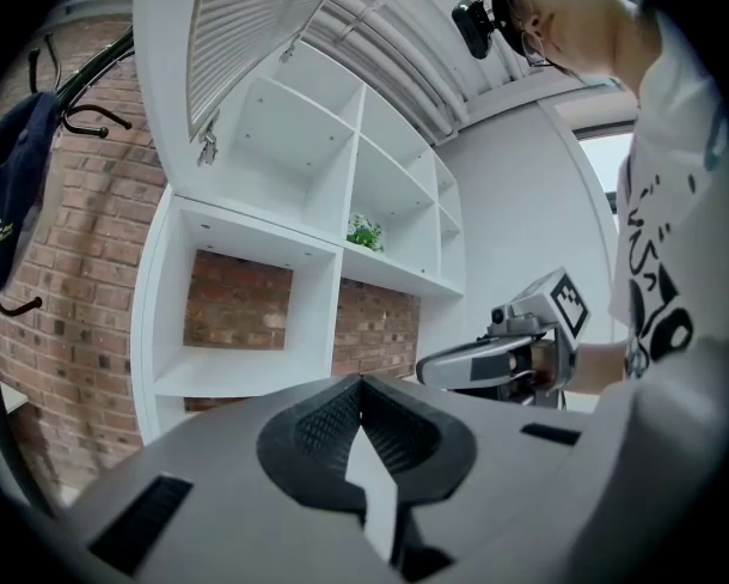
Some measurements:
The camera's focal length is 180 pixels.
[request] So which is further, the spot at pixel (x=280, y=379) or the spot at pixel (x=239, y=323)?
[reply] the spot at pixel (x=239, y=323)
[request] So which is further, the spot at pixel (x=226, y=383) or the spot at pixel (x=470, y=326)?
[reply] the spot at pixel (x=470, y=326)
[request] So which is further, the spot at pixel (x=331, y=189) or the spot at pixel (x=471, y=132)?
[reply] the spot at pixel (x=471, y=132)
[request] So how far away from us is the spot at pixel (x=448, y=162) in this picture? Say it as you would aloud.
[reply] one thousand two hundred fifty-eight millimetres
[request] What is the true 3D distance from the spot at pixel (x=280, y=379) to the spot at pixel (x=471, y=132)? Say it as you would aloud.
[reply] two thousand twelve millimetres
